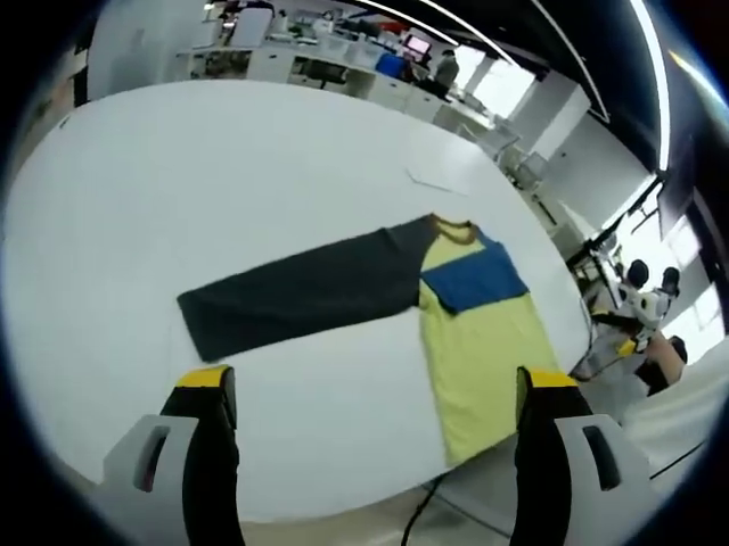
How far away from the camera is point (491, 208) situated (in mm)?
691

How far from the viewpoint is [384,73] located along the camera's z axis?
5.981 feet

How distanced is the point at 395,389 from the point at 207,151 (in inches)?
20.60

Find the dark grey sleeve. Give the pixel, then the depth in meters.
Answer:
(302, 290), 0.285 meters

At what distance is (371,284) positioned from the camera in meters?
0.333

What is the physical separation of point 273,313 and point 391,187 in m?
0.371

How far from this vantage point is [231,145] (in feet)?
1.273

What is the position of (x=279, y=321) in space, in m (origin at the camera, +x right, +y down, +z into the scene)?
(-0.107, 0.061, 0.251)

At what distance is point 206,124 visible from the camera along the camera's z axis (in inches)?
15.71

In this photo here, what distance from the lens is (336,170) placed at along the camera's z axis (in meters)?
0.464

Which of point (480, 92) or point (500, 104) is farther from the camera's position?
point (480, 92)

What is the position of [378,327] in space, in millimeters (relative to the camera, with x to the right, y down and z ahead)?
(5, 76, 301)

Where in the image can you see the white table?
(171, 171)

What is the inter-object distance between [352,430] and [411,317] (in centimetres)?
17.3

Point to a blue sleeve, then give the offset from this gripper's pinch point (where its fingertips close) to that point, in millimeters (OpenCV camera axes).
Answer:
(477, 276), offset (206, -32, 321)

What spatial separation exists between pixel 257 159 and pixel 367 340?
1.252ft

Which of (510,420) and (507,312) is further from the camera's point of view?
(507,312)

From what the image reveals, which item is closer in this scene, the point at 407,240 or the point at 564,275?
the point at 407,240

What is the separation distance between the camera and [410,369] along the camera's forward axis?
28.4 centimetres

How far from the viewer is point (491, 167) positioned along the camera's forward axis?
102.8 cm

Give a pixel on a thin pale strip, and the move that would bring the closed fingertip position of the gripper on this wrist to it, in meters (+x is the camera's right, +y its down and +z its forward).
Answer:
[436, 185], offset (0.169, -0.268, 0.482)
